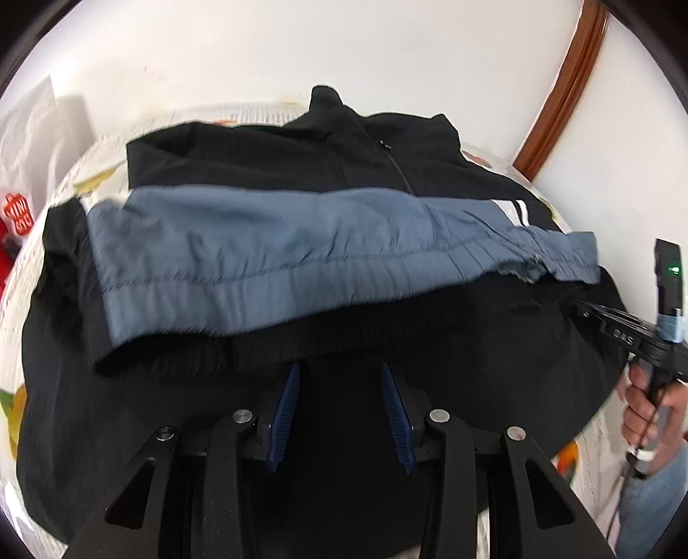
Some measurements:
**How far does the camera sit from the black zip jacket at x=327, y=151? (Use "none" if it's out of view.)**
It's 23.2 cm away.

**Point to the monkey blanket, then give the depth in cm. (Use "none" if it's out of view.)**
none

